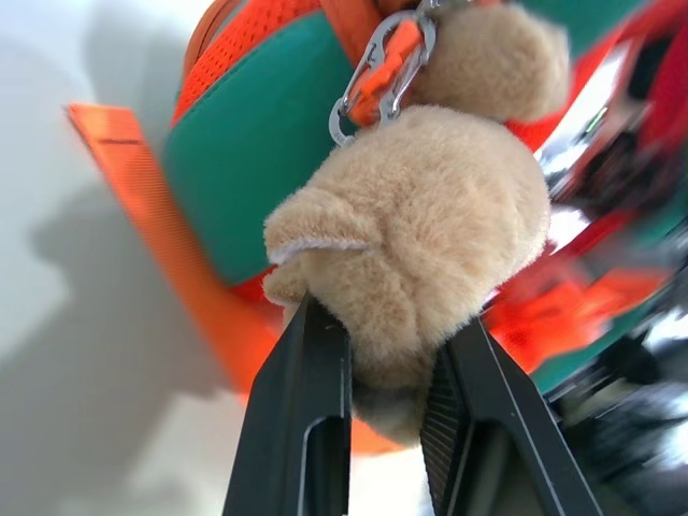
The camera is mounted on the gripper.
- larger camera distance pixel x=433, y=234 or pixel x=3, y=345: pixel x=3, y=345
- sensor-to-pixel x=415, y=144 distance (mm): 75
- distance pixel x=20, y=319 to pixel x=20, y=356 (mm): 10
